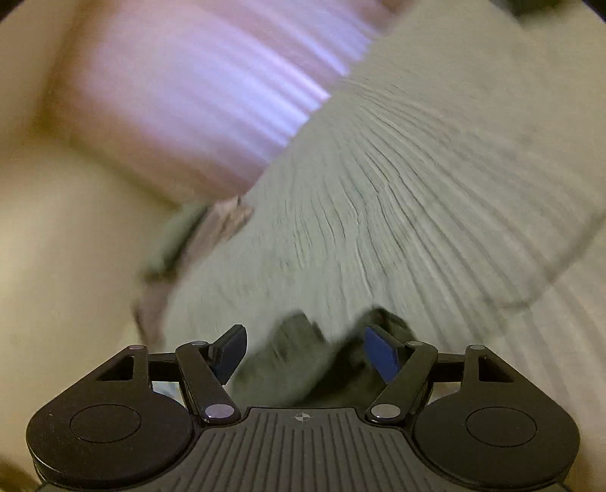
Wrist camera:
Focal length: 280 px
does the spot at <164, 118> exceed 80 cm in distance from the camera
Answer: Yes.
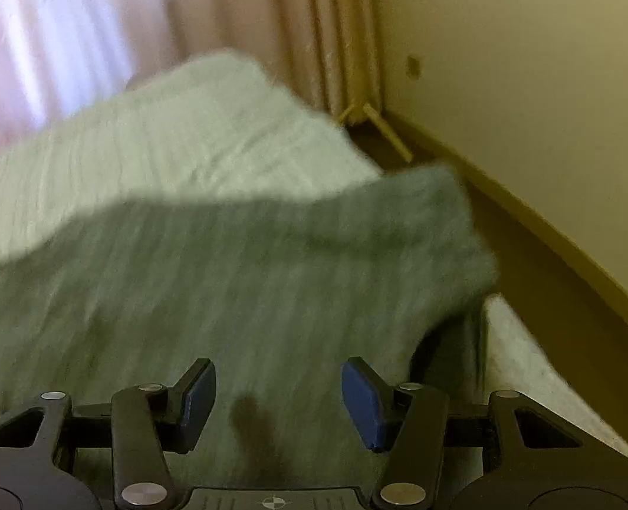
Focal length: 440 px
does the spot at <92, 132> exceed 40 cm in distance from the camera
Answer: Yes.
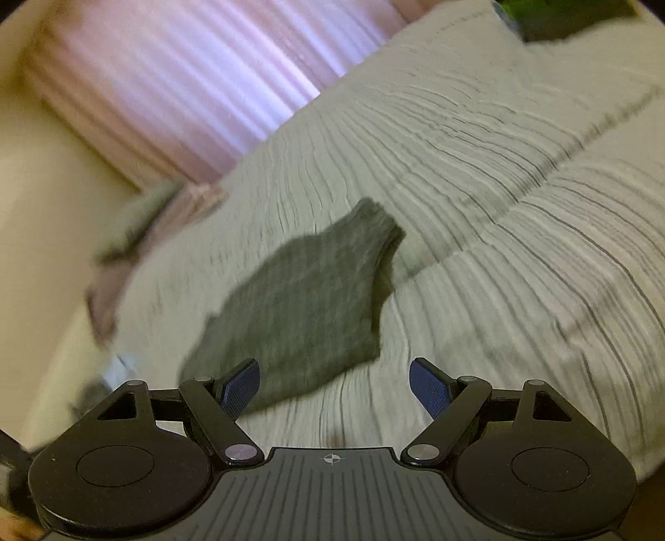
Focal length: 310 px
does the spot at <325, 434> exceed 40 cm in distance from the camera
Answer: No.
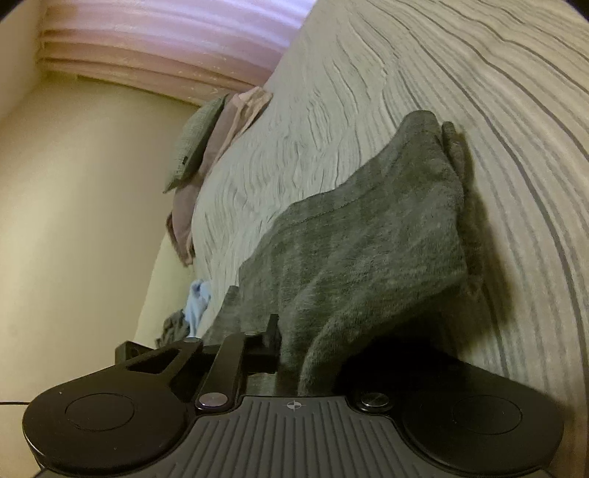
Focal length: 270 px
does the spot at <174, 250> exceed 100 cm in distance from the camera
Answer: Yes.
